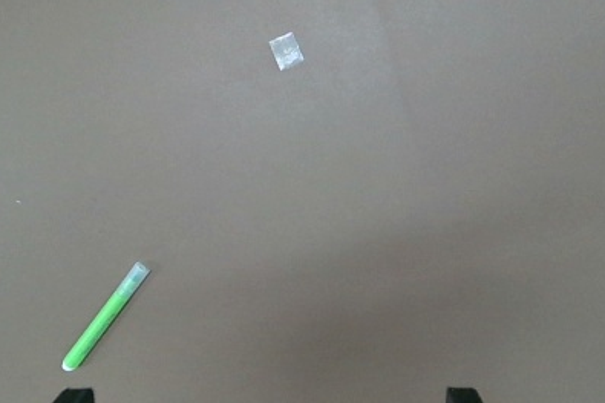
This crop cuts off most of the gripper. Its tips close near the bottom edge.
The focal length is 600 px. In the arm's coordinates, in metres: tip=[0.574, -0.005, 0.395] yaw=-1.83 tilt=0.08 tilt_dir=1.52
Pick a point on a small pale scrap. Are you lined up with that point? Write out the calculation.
Small pale scrap: at (285, 48)
Where the gripper would land: (334, 197)
Gap right in the picture: about -0.042 m
Gap up in the picture: about 0.140 m
Picture right, in the arm's axes = (cos(yaw), sin(yaw)) = (cos(-1.83), sin(-1.83)) = (-0.256, -0.967)
Picture up, in the arm's axes = (-sin(yaw), cos(yaw)) = (0.967, -0.256)
Move = gap right * picture right + gap up * picture up = -0.042 * (-0.256, -0.967) + 0.140 * (0.967, -0.256) = (0.146, 0.005) m
Target = tip + move = (0.574, -0.005) + (0.146, 0.005) = (0.720, 0.000) m
Length of the move = sqrt(0.146^2 + 0.005^2) = 0.146 m
Lined up (within 0.02 m)? 0.146 >= 0.02, so no
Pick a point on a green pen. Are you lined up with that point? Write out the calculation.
Green pen: at (132, 281)
Where the gripper would land: (334, 197)
Gap right in the picture: about -0.199 m
Gap up in the picture: about -0.080 m
Picture right, in the arm's axes = (cos(yaw), sin(yaw)) = (cos(-1.83), sin(-1.83)) = (-0.256, -0.967)
Picture up, in the arm's axes = (-sin(yaw), cos(yaw)) = (0.967, -0.256)
Move = gap right * picture right + gap up * picture up = -0.199 * (-0.256, -0.967) + (-0.080) * (0.967, -0.256) = (-0.026, 0.213) m
Target = tip + move = (0.574, -0.005) + (-0.026, 0.213) = (0.548, 0.208) m
Length of the move = sqrt((-0.026)^2 + 0.213^2) = 0.215 m
Lined up (within 0.02 m)? 0.215 >= 0.02, so no
